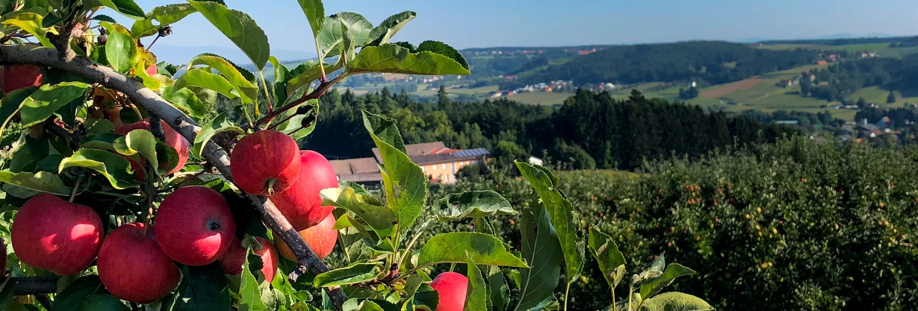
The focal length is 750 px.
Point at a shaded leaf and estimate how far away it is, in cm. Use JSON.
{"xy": [404, 62], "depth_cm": 60.3}
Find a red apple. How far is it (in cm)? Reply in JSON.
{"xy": [56, 234], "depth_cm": 61.3}
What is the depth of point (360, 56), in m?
0.603
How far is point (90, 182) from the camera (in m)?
0.622
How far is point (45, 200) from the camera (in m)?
0.615
